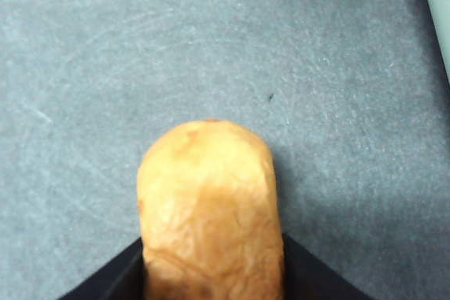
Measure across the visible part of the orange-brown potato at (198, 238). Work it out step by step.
Actual size ≈ 4.0 cm
Edges: (142, 242), (281, 234)
Size in pixels = sqrt((281 - 142)^2 + (242 - 234)^2) = 139 px
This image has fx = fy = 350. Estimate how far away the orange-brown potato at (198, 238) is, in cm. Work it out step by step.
Distance from the camera = focal length * actual size / size in pixels = 350 * 4.0 / 139 = 10.1 cm
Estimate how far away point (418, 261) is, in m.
0.155
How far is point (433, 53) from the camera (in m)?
0.164
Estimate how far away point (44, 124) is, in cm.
15.4
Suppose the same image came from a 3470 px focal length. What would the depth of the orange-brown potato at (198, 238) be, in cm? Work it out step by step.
Distance from the camera = focal length * actual size / size in pixels = 3470 * 4.0 / 139 = 99.9 cm
